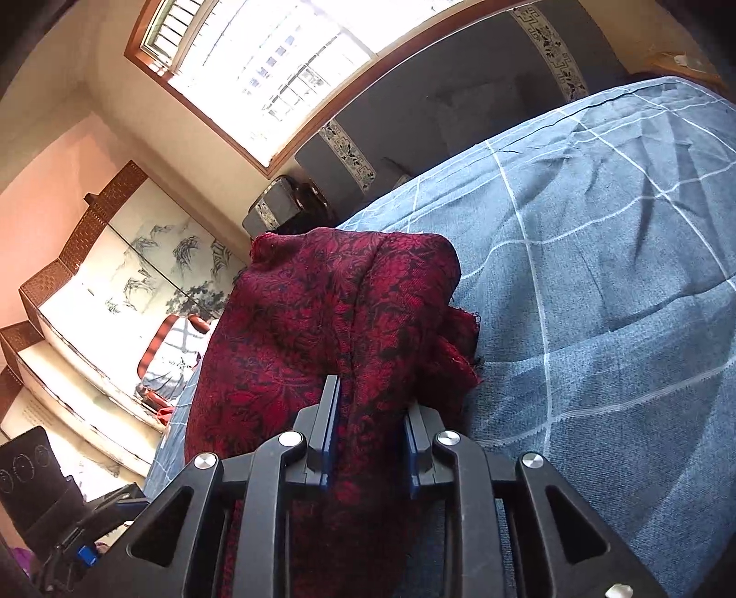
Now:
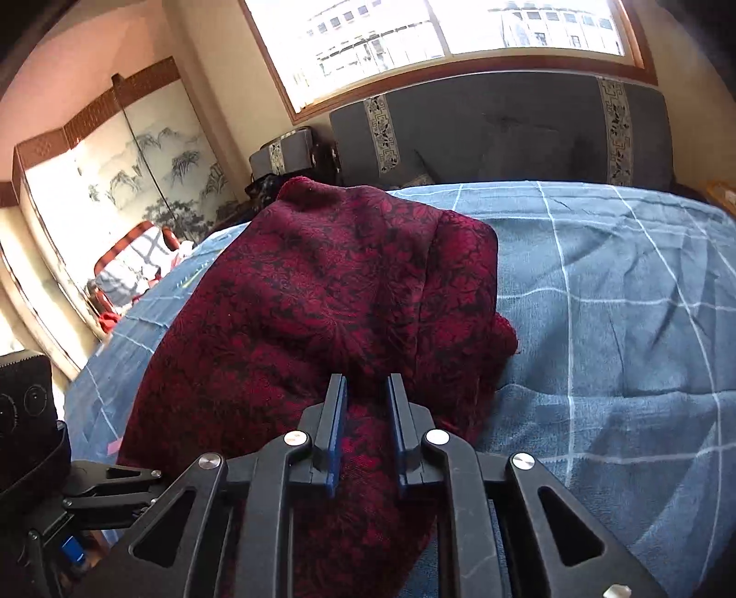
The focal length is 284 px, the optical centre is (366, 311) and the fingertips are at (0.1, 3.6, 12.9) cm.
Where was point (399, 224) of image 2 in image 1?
[337, 265]
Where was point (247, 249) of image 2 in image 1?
[226, 329]
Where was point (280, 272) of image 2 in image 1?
[250, 348]
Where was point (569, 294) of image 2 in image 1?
[528, 241]
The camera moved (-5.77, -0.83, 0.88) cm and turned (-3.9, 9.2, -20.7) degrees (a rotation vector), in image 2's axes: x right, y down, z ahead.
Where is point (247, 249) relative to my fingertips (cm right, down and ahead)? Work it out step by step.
In image 1: (226, 329)
Lens distortion: too large to triangulate
Depth ≈ 17.8 cm
Right of the camera ≈ -8.1 cm
Down from the camera ≈ -4.3 cm
Offset = (right, down, depth) − fingertips = (-8.1, -4.3, 17.8) − (0.1, 3.6, 12.9) = (-8.2, -7.9, 4.9) cm
Would the fingertips close on that exact spot? no
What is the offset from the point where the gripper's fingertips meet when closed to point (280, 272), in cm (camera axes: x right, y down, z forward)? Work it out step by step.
In image 1: (250, 348)
Lens distortion: small
Without the rotation = (250, 348) rotated by (3.9, -9.2, 20.7) degrees = (191, 276)
Disparity in x = 191 − 280 = -89 px
Pixels from centre = 191 − 366 = -175 px
Depth = (focal length × move right − pixels from centre × move ahead) / disparity = (284 × (-5.77) − (-175) × 0.88) / (-89) = (-1638.68 − (-154)) / (-89) = -1484.68 / (-89) = 16.7 cm
Right of the camera ≈ -5.3 cm
Down from the camera ≈ -2.4 cm
Offset = (right, down, depth) − fingertips = (-5.3, -2.4, 16.7) − (0.1, 3.6, 12.9) = (-5.4, -6.0, 3.8) cm
Would the fingertips close on that exact spot? no
